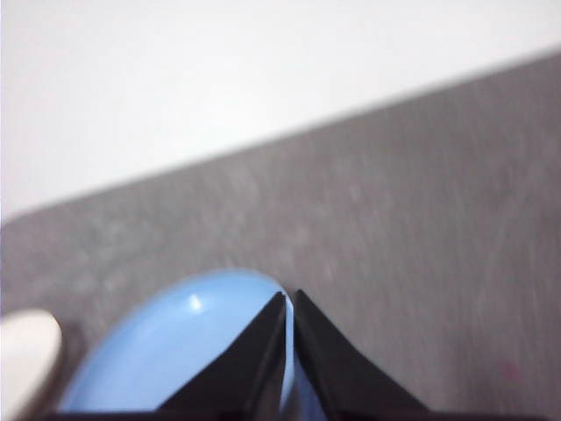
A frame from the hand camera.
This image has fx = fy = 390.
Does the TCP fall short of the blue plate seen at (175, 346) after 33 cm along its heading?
no
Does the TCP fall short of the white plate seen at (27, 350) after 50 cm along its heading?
no
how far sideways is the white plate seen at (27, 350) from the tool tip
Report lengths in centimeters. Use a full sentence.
Relative to the jaws, the side-to-side position of the white plate seen at (27, 350) is 27.1 cm to the left.
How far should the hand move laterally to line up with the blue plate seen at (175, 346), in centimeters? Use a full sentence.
The TCP must translate sideways to align with the blue plate seen at (175, 346), by 9.9 cm to the left.
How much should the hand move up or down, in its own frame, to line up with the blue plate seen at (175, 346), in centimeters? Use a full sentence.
The vertical component of the blue plate seen at (175, 346)'s offset from the gripper axis, in the wrist image, is 16.8 cm down.
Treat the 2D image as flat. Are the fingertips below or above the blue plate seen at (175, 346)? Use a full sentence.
The fingertips appear above the blue plate seen at (175, 346) in the 2D image.
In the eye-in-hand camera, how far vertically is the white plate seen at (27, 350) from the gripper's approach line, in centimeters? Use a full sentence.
The tool-frame vertical offset from the gripper line to the white plate seen at (27, 350) comes out to 21.4 cm down.
